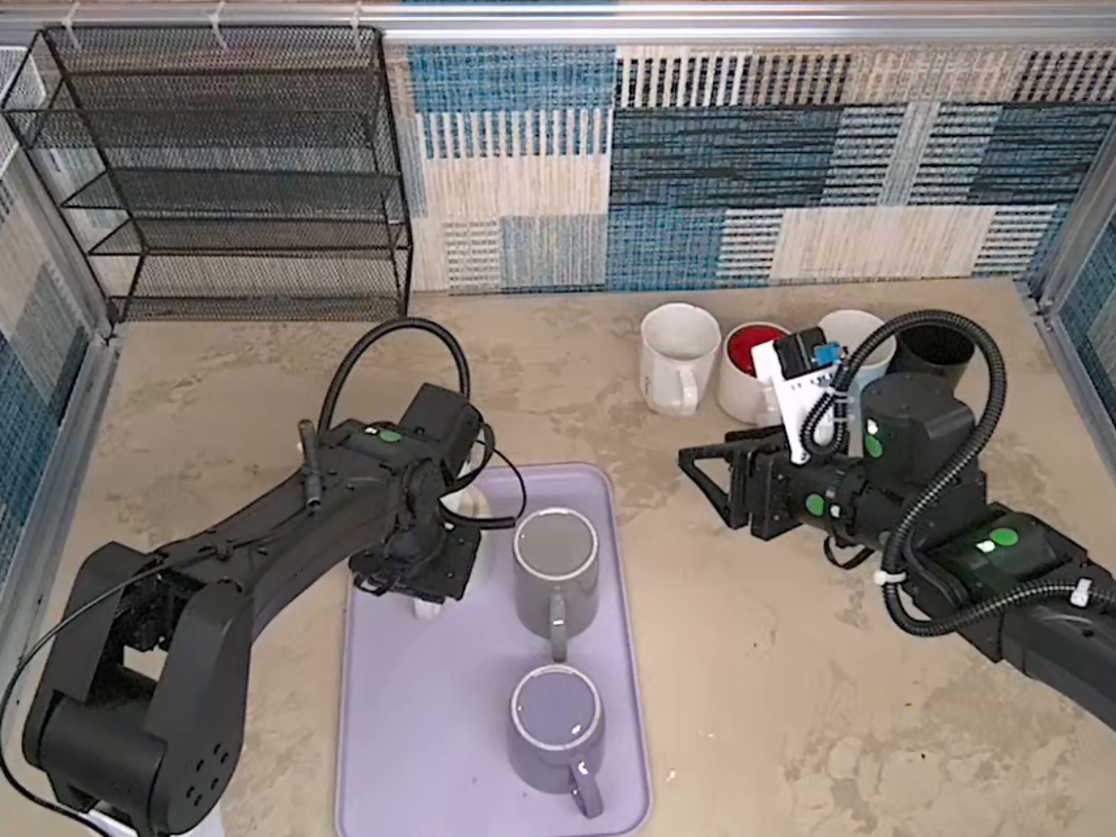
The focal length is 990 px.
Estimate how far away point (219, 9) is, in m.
0.949
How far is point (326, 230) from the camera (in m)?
1.196
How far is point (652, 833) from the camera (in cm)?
83.3
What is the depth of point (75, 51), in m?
0.955
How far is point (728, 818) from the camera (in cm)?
83.9
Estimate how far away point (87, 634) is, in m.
0.499
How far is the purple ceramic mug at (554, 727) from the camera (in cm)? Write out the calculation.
Actual size: about 10.7 cm
Edge pixels: (554, 659), (554, 795)
Size in pixels = 795 - 659 = 136 px
Distance from the camera = focal length * actual size / size in pixels = 990 * 10.7 / 136 = 77.9 cm
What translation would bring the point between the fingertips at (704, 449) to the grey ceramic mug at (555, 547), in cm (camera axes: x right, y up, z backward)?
-12.0, -9.1, -7.7
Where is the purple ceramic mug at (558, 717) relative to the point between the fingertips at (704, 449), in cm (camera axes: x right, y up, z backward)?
-11.9, -21.9, -0.4
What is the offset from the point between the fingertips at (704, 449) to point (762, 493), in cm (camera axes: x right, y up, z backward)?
2.5, -2.6, 9.9
